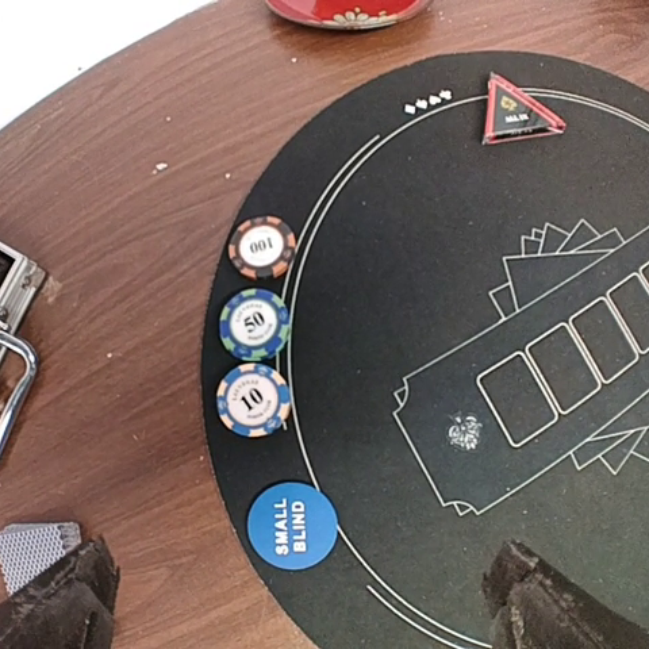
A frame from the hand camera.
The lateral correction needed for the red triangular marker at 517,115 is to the right.
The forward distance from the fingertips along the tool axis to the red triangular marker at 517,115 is 0.25 meters.
